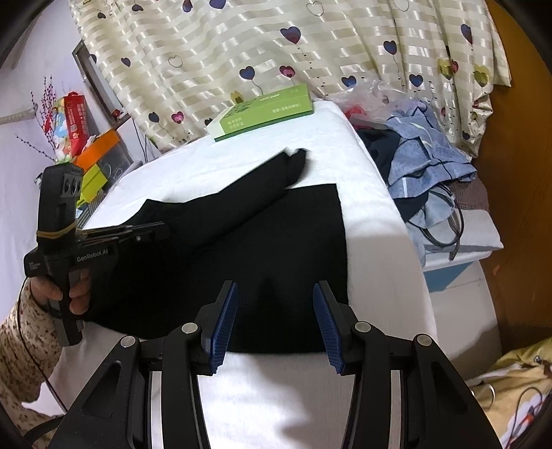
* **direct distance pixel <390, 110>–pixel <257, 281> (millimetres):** 557
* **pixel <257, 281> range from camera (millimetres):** 161
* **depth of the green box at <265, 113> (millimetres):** 403
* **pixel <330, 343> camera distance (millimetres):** 76
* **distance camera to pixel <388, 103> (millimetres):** 447
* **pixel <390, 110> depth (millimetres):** 453
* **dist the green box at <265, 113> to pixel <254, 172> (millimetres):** 213
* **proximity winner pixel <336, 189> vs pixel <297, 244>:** pixel <297, 244>
